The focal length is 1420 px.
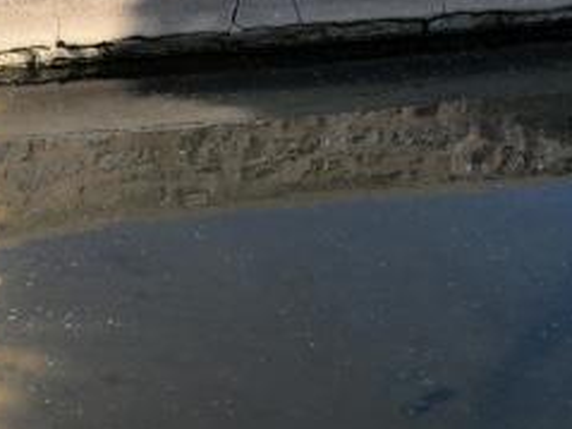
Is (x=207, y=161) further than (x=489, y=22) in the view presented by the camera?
No

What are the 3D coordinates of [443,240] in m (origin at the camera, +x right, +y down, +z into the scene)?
(0.49, 0.08, 4.36)

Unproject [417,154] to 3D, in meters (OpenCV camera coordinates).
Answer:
(0.46, -0.21, 4.94)

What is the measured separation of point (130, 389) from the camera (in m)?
3.69

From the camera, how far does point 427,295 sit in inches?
160

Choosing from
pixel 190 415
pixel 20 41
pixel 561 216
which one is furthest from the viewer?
pixel 20 41

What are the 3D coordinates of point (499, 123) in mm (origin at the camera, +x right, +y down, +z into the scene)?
(781, -333, 5194)

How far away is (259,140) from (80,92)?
2.52 feet

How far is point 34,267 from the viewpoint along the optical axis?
4.19 m

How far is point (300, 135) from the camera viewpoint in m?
5.07

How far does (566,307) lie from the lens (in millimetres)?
4012

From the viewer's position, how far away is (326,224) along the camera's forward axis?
4.45 m

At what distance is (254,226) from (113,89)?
47.2 inches

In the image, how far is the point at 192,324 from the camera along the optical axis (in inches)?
155

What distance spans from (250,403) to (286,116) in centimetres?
178

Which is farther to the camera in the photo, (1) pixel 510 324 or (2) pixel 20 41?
(2) pixel 20 41

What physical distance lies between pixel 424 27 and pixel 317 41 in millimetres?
445

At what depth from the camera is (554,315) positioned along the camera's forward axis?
3.97m

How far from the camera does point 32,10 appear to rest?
5334 mm

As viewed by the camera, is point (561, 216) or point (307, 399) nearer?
point (307, 399)

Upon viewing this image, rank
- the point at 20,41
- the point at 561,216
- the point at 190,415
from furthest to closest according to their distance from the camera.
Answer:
the point at 20,41
the point at 561,216
the point at 190,415

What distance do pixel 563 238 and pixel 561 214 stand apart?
17 cm

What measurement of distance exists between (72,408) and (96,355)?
0.23 m
